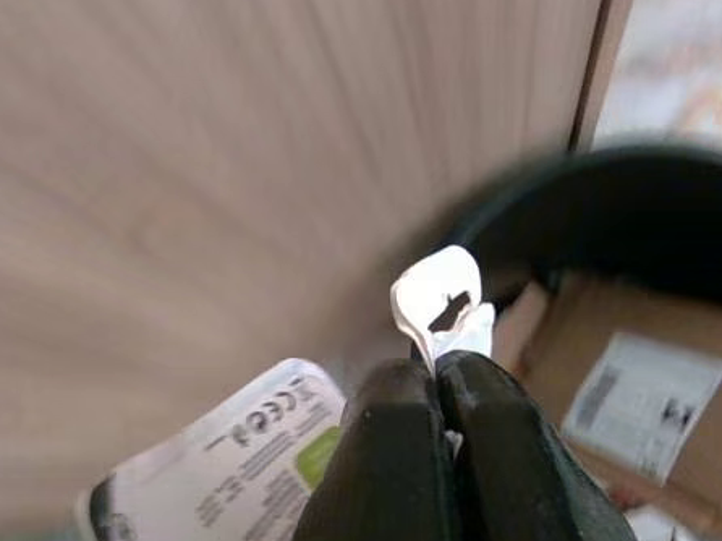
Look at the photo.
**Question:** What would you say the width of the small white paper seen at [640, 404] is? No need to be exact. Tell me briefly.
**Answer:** The real width of the small white paper seen at [640, 404] is roughly 8 centimeters.

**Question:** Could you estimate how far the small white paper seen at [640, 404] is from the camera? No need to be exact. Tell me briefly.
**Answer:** The range from the camera to the small white paper seen at [640, 404] is 45 centimeters.

